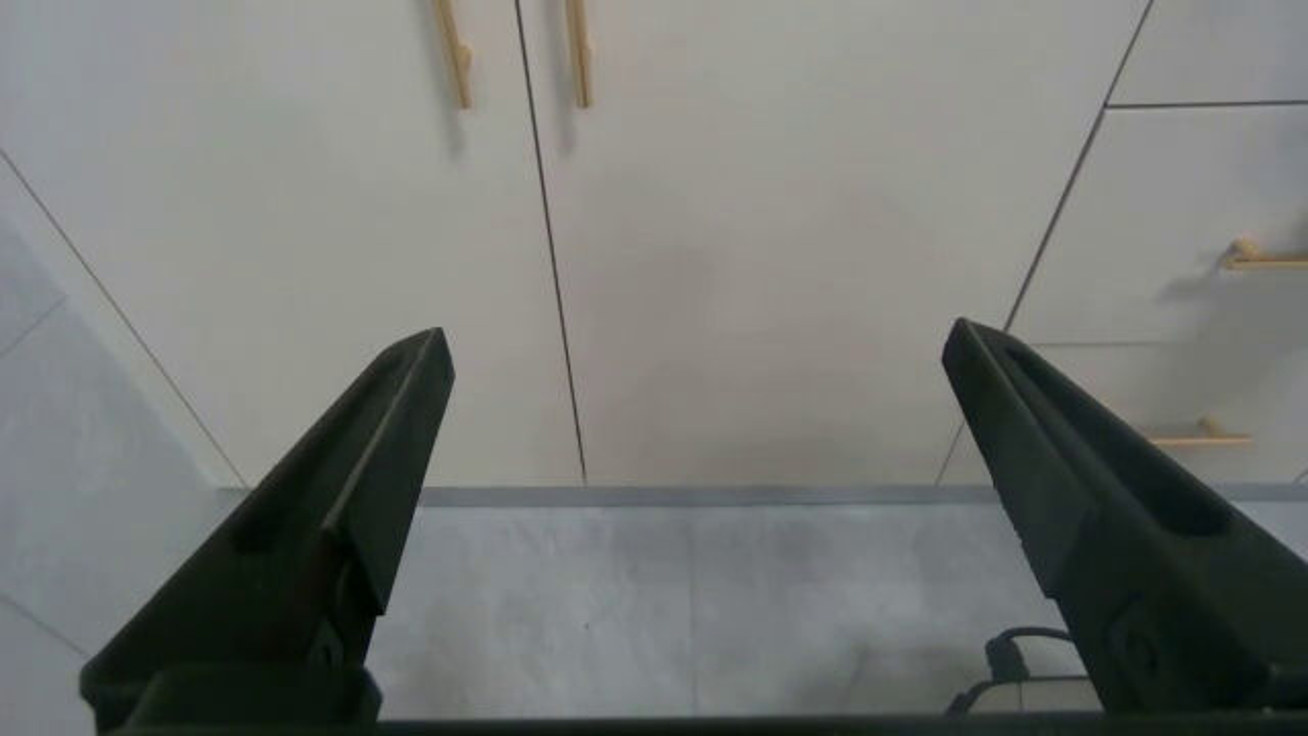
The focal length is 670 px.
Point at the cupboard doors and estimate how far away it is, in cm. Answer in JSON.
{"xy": [818, 225], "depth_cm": 52.3}
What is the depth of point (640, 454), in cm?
70.7
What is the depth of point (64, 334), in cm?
56.0
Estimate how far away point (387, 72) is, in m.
0.438
